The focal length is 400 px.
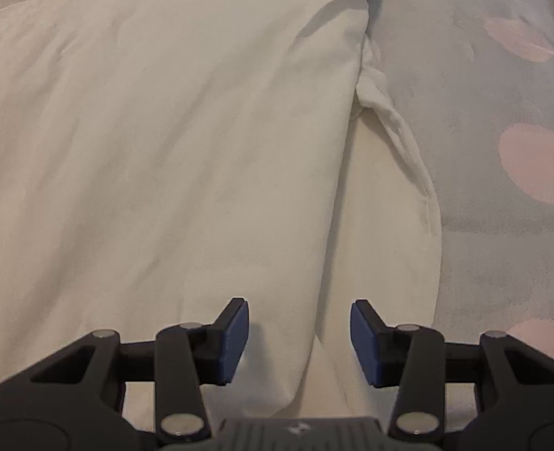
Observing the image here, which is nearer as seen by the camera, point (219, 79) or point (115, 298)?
point (115, 298)

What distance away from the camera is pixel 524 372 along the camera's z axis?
0.231 ft

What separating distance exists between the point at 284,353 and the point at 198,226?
89mm

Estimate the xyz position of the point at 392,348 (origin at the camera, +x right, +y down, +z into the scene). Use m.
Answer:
(0.028, 0.030, 0.092)

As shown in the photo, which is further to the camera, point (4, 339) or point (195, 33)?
point (195, 33)

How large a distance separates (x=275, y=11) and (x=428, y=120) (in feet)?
0.590

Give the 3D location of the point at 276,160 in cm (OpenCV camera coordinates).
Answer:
(-0.1, -4.0, 24.8)

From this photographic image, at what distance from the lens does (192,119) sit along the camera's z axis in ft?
0.893

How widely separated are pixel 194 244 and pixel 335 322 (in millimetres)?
90

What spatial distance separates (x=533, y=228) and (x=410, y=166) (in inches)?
3.55

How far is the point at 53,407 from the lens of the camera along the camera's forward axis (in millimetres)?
57

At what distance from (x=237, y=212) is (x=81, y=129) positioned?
0.150m

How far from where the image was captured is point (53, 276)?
0.224 metres

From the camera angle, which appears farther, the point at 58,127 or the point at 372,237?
the point at 58,127

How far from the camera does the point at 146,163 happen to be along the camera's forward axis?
256mm

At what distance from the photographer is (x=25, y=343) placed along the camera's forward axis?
207 millimetres

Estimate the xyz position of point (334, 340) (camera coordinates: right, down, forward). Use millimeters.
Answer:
(29, 59, 200)

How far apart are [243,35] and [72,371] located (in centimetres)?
31.1

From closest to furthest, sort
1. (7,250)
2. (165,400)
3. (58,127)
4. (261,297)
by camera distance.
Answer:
(165,400) → (261,297) → (7,250) → (58,127)

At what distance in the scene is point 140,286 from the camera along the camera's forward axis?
0.219 meters

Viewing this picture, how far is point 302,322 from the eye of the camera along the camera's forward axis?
19.8cm

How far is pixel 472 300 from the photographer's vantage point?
0.202 meters

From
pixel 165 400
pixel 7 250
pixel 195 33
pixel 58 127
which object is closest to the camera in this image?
pixel 165 400
